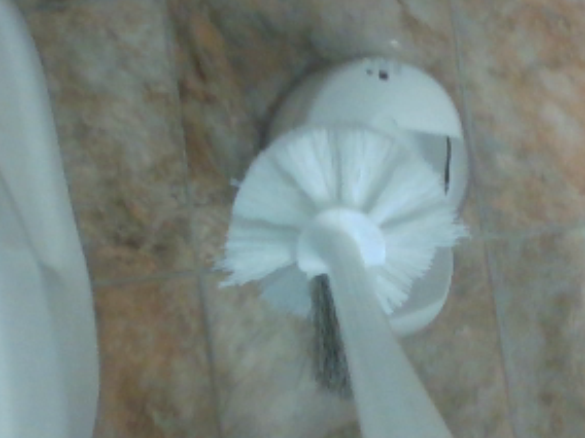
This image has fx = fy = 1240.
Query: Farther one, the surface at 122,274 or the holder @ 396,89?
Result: It's the surface at 122,274.
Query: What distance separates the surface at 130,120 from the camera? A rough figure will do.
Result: Close to 86 centimeters.
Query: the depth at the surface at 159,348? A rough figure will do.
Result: Approximately 86 centimeters.
